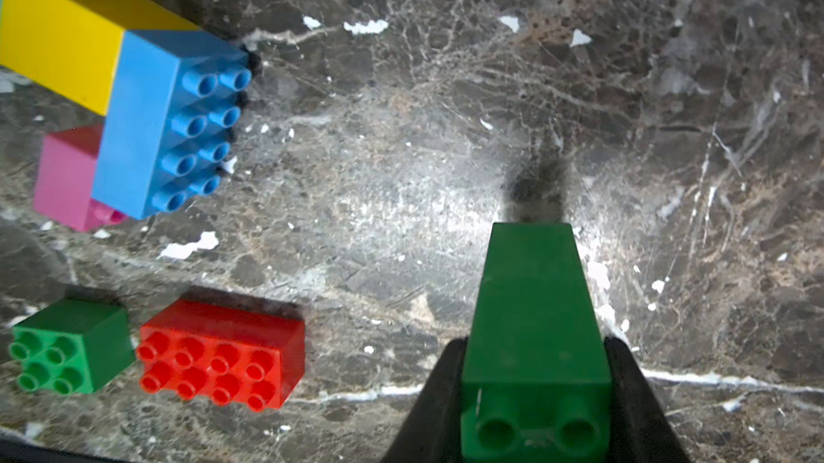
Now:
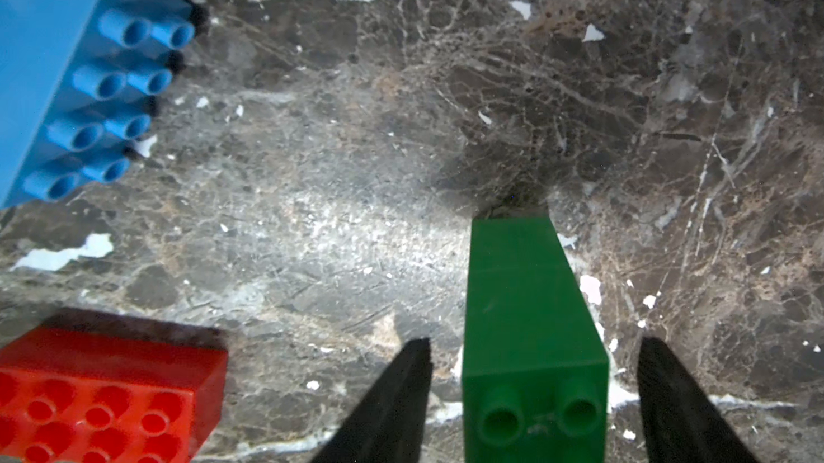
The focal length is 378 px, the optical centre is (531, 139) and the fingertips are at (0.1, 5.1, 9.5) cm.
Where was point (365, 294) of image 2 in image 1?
[401, 277]
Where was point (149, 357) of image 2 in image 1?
[250, 323]
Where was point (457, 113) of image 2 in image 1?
[462, 122]
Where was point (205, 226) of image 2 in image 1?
[277, 225]
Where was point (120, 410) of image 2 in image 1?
[232, 362]
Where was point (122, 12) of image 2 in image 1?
[195, 72]
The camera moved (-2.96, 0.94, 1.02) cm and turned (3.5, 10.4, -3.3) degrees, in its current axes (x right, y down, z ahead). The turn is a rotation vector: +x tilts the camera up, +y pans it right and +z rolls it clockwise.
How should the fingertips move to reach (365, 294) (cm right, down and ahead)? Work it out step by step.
Match in image 1: (401, 277)
Lens distortion: small
With the camera's turn undone = (401, 277) rotated by (-3.5, -10.4, 3.3) degrees = (304, 307)
Parallax in x = 304 - 365 = -61 px
Pixels from centre = 304 - 531 = -227 px
Depth = (focal length * move right - pixels from centre * move ahead) / parallax = (378 * (-2.96) - (-227) * 1.02) / (-61) = (-1118.88 - (-231.54)) / (-61) = -887.34 / (-61) = 14.5 cm
Right of the camera: about -6.5 cm
Down from the camera: about 5.6 cm
From the fingertips = (right, down, depth) - fingertips = (-6.5, 5.6, 14.5) - (0.1, 5.1, 9.5) = (-6.6, 0.5, 5.0) cm
Between the fingers? no
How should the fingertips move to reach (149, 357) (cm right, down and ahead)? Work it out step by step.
Match in image 1: (250, 323)
Lens distortion: small
With the camera's turn undone = (250, 323) rotated by (-3.5, -10.4, 3.3) degrees = (97, 368)
Parallax in x = 97 - 149 = -52 px
Pixels from centre = 97 - 531 = -434 px
Depth = (focal length * move right - pixels from centre * move ahead) / parallax = (378 * (-2.96) - (-434) * 1.02) / (-52) = (-1118.88 - (-442.68)) / (-52) = -676.2 / (-52) = 13.0 cm
Right of the camera: about -13.2 cm
Down from the camera: about 7.0 cm
From the fingertips = (right, down, depth) - fingertips = (-13.2, 7.0, 13.0) - (0.1, 5.1, 9.5) = (-13.3, 1.9, 3.5) cm
Between the fingers? no
